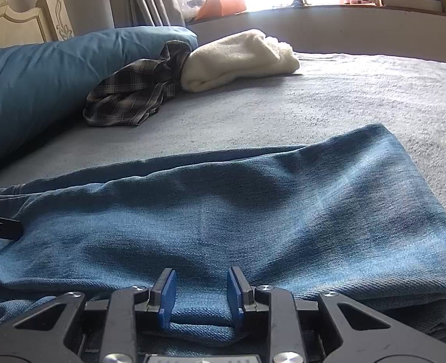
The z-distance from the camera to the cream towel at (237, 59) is 21 inches.
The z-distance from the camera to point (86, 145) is 17 inches.
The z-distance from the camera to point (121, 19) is 51 inches.
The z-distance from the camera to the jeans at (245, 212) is 8 inches.
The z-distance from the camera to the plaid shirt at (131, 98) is 21 inches.
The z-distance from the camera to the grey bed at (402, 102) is 13 inches.
